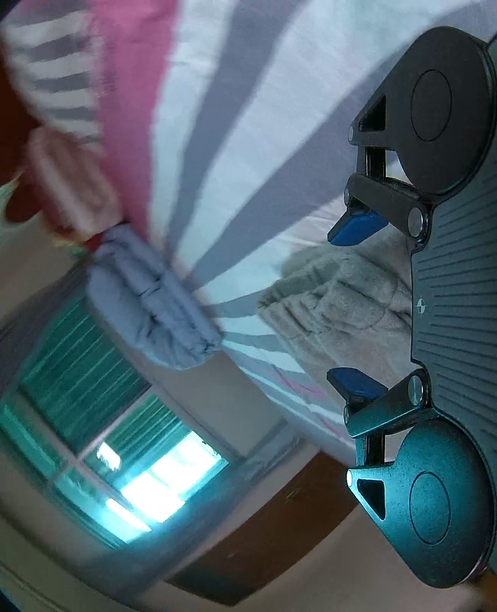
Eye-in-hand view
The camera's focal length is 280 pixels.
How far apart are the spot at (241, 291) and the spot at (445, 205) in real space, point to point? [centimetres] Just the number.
46.9
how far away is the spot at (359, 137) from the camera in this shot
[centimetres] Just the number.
7.7
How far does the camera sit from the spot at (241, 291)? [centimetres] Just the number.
50.8
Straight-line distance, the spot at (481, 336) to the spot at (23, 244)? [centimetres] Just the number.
193.4
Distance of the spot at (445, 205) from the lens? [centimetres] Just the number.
4.6
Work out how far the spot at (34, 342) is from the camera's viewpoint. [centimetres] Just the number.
130.0
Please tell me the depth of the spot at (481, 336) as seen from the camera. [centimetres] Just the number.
3.8
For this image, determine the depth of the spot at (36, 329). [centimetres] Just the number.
131.6
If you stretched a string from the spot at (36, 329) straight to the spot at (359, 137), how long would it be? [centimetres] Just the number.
189.3
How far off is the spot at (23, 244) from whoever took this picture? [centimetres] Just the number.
122.6
